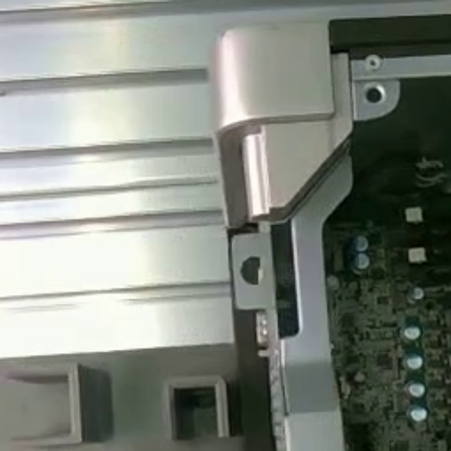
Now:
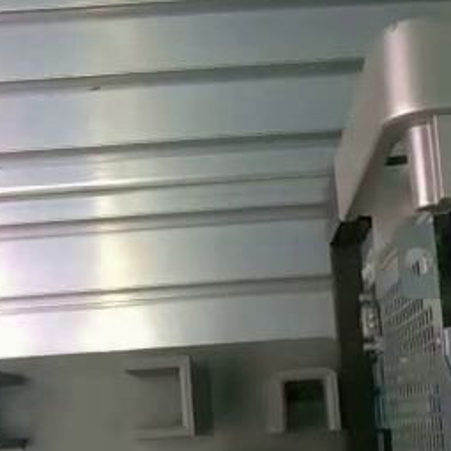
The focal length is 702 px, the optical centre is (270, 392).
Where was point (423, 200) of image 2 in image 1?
[257, 210]
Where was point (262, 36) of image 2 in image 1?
[166, 41]
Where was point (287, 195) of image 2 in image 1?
[190, 201]
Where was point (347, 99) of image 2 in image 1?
hidden
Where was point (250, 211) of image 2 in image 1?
[152, 217]
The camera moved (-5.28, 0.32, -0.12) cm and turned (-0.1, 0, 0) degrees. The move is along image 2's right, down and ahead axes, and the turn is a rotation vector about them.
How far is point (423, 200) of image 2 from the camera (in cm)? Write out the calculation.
Same point in image 1: (257, 210)
Lens distortion: small
Without the rotation = (257, 210) rotated by (0.1, 0, 0) degrees = (257, 209)
Disparity in x = 257 - 423 = -166 px
Pixels from centre = 257 - 270 = -13 px
Depth = (focal length × move right - pixels from centre × move ahead) / disparity = (702 × (-5.28) - (-13) × (-0.12)) / (-166) = (-3706.56 - 1.56) / (-166) = -3708.12 / (-166) = 22.3 cm
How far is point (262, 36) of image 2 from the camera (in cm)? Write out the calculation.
Same point in image 1: (166, 41)
Lens distortion: small
Without the rotation = (166, 41) rotated by (0.1, 0, 0) degrees = (166, 39)
Disparity in x = 166 - 262 = -96 px
Pixels from centre = 166 - 270 = -104 px
Depth = (focal length × move right - pixels from centre × move ahead) / disparity = (702 × (-5.28) - (-104) × (-0.12)) / (-96) = (-3706.56 - 12.48) / (-96) = -3719.04 / (-96) = 38.7 cm
